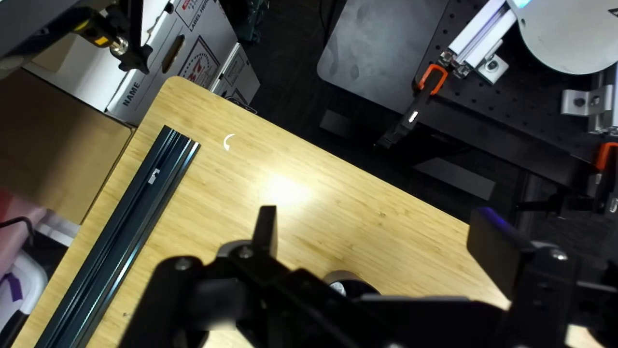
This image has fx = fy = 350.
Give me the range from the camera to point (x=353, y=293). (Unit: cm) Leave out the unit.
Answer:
39.5
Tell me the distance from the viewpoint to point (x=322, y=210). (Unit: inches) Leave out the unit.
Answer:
20.4
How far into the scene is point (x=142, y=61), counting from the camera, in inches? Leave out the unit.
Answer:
16.1
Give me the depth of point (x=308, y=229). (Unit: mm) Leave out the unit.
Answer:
516
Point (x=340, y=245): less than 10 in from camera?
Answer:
Nope
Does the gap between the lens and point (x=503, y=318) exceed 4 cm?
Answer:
Yep
